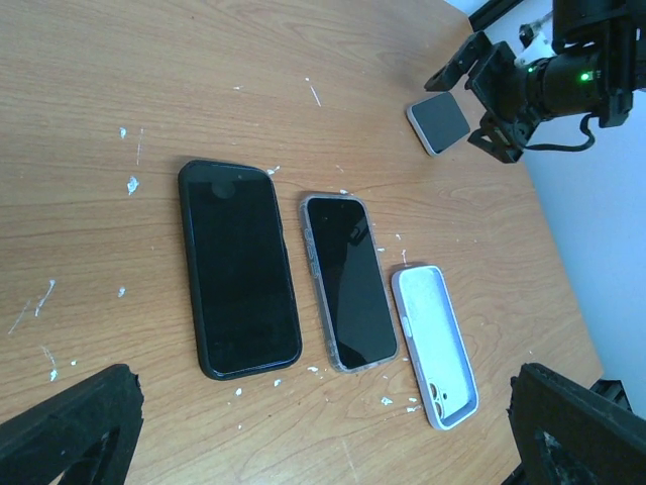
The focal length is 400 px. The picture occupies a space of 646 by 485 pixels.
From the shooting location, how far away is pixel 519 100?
38.5cm

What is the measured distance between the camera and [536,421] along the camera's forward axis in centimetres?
8.2

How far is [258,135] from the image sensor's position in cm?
33.9

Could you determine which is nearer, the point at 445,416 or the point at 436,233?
the point at 445,416

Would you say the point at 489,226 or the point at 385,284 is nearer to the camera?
the point at 385,284

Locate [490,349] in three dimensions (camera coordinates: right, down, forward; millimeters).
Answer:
(200, 123, 460)

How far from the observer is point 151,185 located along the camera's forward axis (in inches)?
10.45

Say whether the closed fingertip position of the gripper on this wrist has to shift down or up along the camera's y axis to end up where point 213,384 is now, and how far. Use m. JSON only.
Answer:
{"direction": "down", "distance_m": 0.055}

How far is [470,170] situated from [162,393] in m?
0.498

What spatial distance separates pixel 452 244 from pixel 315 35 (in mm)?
287

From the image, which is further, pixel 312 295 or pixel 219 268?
pixel 312 295

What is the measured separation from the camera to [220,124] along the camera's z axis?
317 mm

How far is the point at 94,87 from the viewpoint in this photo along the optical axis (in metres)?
0.261

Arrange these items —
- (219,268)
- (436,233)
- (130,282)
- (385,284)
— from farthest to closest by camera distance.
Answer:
1. (436,233)
2. (385,284)
3. (219,268)
4. (130,282)

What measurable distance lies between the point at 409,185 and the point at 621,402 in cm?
54.3

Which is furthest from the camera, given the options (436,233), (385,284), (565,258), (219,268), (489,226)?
(565,258)

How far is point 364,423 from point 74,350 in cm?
21.7

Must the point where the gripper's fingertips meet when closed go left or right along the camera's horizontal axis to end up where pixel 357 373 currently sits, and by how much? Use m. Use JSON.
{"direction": "right", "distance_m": 0.030}

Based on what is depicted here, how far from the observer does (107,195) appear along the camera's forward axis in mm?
246

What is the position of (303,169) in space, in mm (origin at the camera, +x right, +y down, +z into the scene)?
(-15, -68, 360)

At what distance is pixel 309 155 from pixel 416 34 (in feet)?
1.187

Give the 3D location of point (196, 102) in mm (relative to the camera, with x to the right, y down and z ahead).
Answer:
(-97, -111, 309)

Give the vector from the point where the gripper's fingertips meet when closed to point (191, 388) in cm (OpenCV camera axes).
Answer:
(-8.0, 5.4, 14.7)

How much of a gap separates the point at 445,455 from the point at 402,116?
379 mm

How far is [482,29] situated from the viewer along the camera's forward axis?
2.638ft

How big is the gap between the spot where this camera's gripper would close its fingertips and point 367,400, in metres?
0.252

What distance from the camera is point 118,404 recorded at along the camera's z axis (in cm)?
8.5
